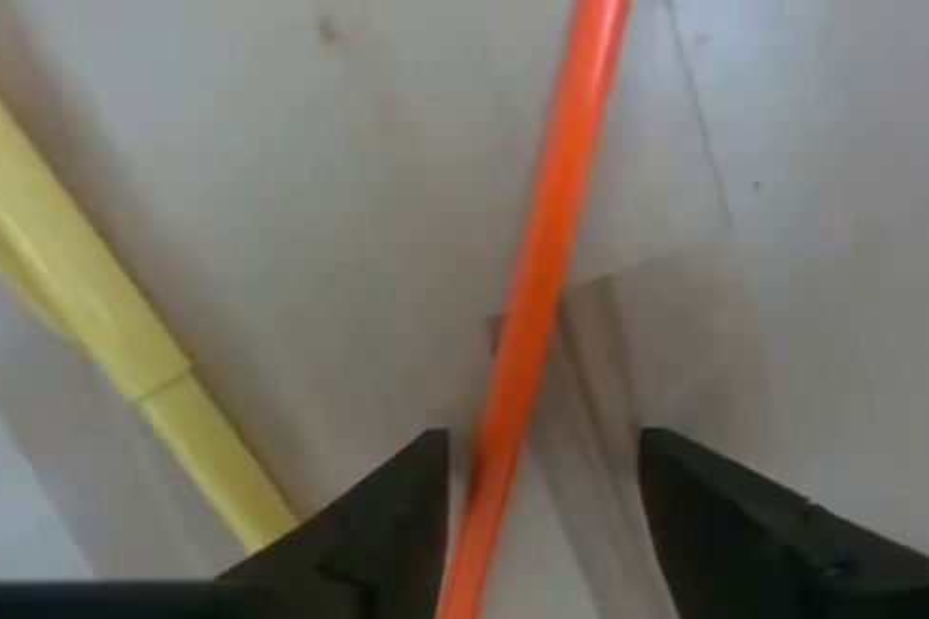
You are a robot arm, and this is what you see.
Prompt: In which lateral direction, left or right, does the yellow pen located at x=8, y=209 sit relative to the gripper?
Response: Left

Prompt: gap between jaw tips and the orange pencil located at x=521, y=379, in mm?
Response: 18 millimeters

